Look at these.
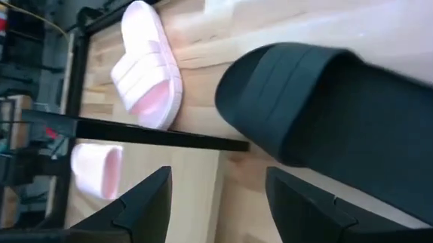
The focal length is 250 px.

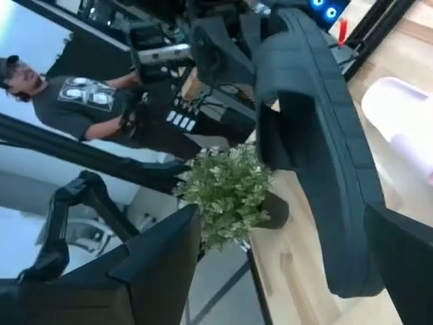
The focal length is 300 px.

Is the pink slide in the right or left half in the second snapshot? right
